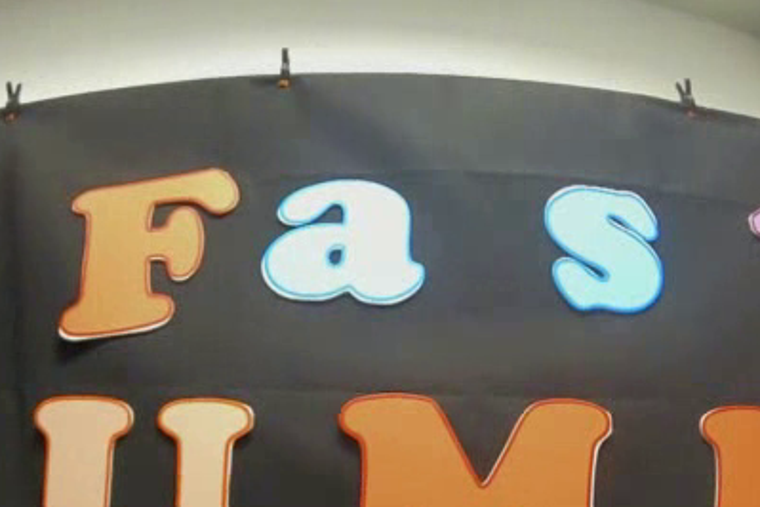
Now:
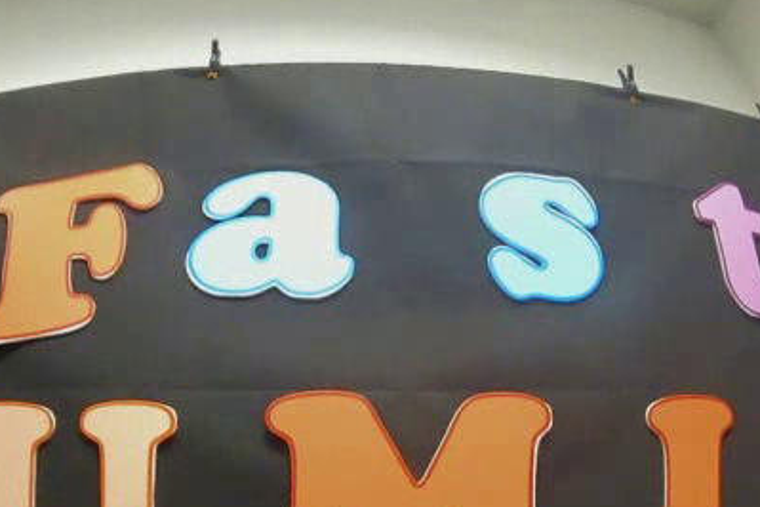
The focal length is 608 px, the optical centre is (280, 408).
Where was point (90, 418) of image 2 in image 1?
[168, 414]
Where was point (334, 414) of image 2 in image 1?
[404, 416]
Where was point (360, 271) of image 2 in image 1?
[430, 279]
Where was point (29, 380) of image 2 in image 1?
[108, 376]
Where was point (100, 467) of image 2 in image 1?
[176, 462]
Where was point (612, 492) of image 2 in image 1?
[665, 498]
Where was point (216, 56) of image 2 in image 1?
[286, 64]
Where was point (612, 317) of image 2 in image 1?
[670, 328]
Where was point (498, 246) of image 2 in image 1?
[562, 257]
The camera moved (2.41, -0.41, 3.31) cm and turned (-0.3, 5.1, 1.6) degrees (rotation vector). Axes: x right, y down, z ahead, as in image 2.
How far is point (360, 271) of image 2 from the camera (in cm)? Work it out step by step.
Match in image 1: (430, 279)
Lens distortion: too large to triangulate
Depth by eye ~ 82.4 cm
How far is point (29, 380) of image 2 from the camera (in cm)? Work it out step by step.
Match in image 1: (108, 376)
Lens distortion: too large to triangulate
Depth by eye ~ 82.2 cm
